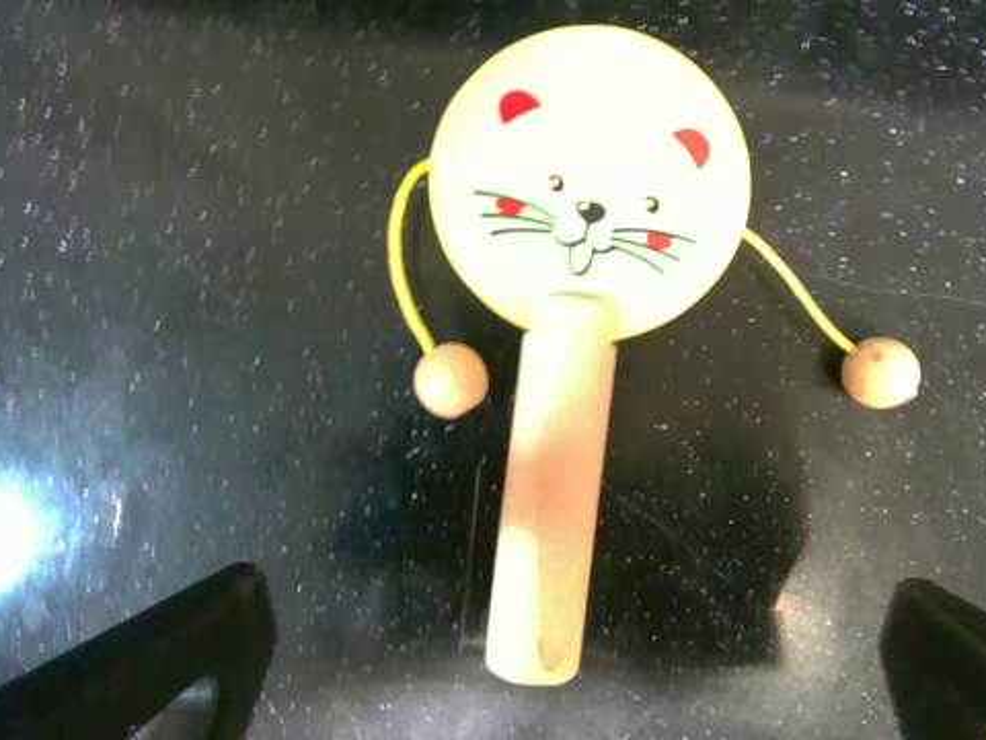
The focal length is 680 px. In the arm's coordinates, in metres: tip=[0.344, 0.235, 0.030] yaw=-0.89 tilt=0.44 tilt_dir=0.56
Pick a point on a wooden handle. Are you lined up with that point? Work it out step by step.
Wooden handle: at (570, 352)
Going straight down, the gripper lands at: (580, 583)
Offset right in the image ~ -0.002 m
Offset up in the image ~ 0.034 m
Image right, in the arm's axes = (cos(yaw), sin(yaw)) = (cos(-0.89), sin(-0.89)) = (0.629, -0.777)
Image up, in the arm's axes = (-sin(yaw), cos(yaw)) = (0.777, 0.629)
Move = offset right * image right + offset up * image up = -0.002 * (0.629, -0.777) + 0.034 * (0.777, 0.629) = (0.025, 0.023) m
New position = tip + move = (0.344, 0.235) + (0.025, 0.023) = (0.369, 0.258) m
Length of the move = sqrt(0.025**2 + 0.023**2) = 0.034 m
Lined up (within 0.02 m)? 0.034 >= 0.02, so no
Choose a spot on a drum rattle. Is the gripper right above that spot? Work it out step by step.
Drum rattle: at (588, 165)
Going straight down, the gripper lands at: (580, 583)
Offset right in the image ~ 0.001 m
Offset up in the image ~ 0.061 m
Image right, in the arm's axes = (cos(yaw), sin(yaw)) = (cos(-0.89), sin(-0.89)) = (0.629, -0.777)
Image up, in the arm's axes = (-sin(yaw), cos(yaw)) = (0.777, 0.629)
Move = offset right * image right + offset up * image up = 0.001 * (0.629, -0.777) + 0.061 * (0.777, 0.629) = (0.048, 0.038) m
New position = tip + move = (0.344, 0.235) + (0.048, 0.038) = (0.392, 0.273) m
Length of the move = sqrt(0.048**2 + 0.038**2) = 0.061 m
Lined up (within 0.02 m)? 0.061 >= 0.02, so no
